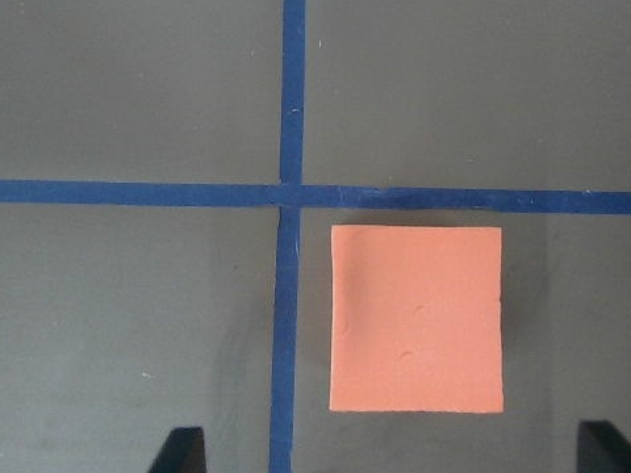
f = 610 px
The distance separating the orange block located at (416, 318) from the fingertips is 5.2 cm.
